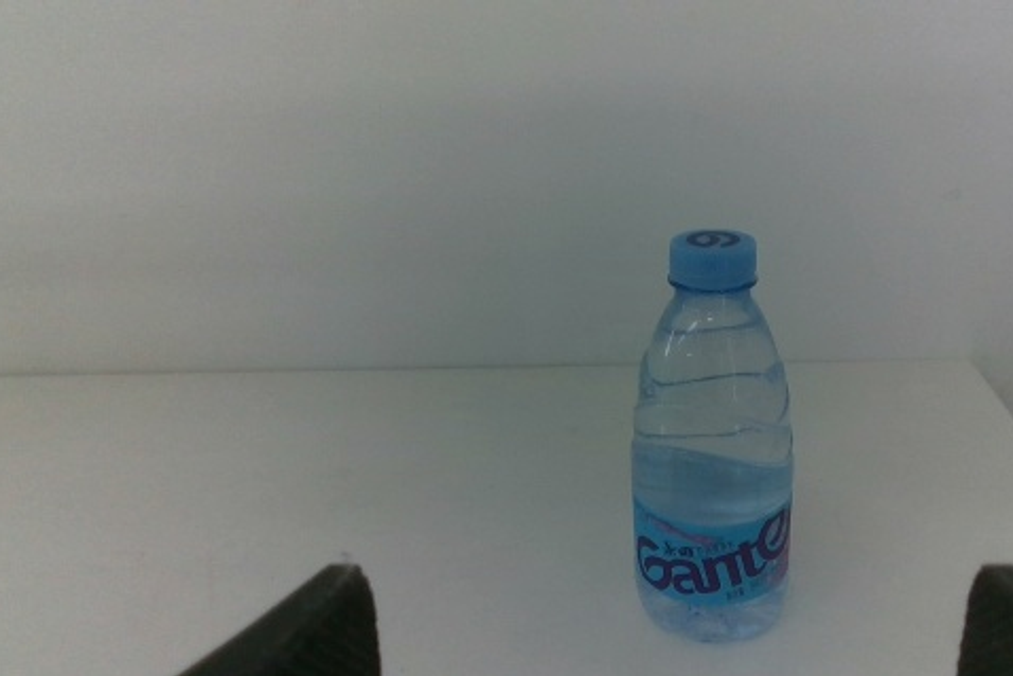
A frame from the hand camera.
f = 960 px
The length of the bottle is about 6.4 inches.
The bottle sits 13.9 inches from the camera.
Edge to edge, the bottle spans 2.4 inches.
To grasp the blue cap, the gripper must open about 1.2 inches.
